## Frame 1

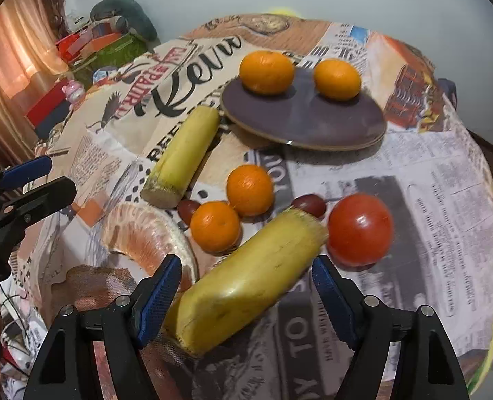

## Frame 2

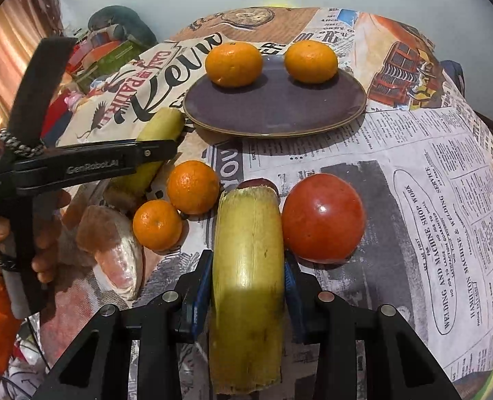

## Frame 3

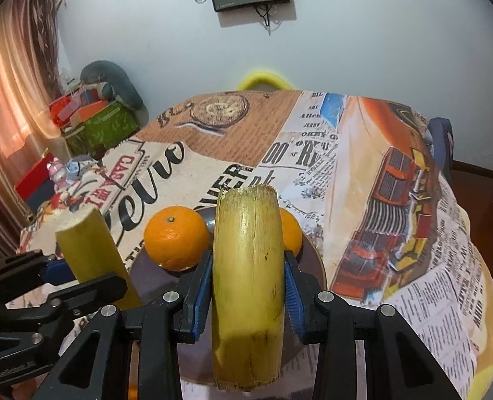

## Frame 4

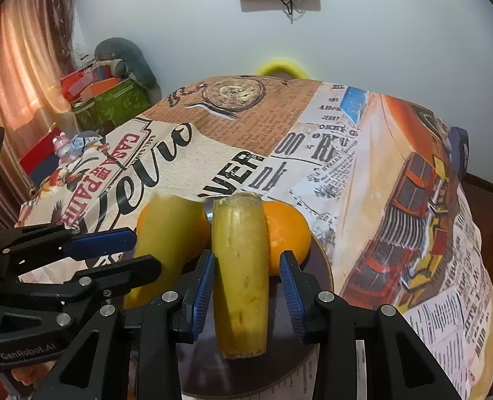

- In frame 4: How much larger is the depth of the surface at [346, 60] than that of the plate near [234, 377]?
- 0.717m
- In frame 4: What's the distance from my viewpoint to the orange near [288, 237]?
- 0.152m
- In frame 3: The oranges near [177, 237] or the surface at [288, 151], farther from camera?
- the surface at [288, 151]
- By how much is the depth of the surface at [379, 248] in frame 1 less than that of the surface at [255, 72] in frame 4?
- 0.948m
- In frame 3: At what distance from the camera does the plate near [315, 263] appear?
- 0.184m
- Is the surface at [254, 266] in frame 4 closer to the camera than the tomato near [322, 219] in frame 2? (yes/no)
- no
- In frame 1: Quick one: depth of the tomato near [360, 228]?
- 0.113m
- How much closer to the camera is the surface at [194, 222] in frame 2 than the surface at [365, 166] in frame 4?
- 0.095m
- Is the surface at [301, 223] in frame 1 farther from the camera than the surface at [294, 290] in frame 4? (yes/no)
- yes
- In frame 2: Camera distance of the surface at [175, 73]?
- 0.295m
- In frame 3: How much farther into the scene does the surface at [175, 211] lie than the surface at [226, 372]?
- 0.122m
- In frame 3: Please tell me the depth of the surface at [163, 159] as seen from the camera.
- 0.337m
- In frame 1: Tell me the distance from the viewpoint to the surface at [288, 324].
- 0.113m
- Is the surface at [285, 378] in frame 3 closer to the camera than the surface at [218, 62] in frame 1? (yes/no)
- yes
